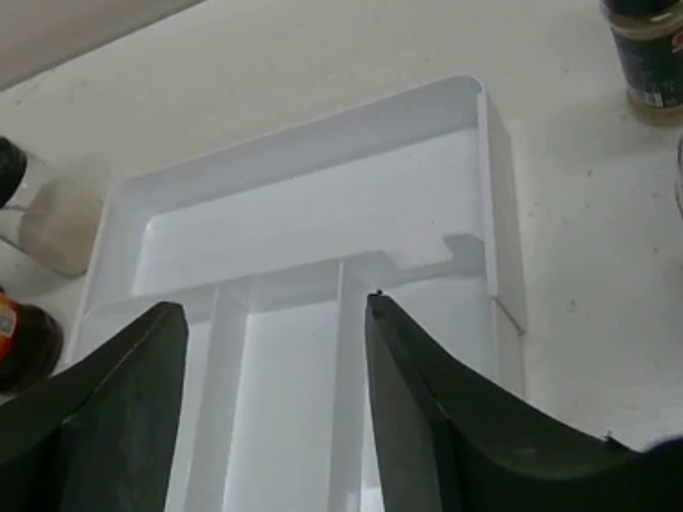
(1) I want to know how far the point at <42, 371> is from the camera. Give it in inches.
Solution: 19.2 inches
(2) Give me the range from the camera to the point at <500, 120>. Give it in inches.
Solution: 15.3 inches
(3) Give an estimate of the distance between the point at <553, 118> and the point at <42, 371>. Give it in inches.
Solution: 14.6 inches
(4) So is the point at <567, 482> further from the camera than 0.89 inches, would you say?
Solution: yes
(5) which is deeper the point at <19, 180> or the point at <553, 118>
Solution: the point at <19, 180>
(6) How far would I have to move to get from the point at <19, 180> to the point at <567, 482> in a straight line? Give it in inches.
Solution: 19.0 inches
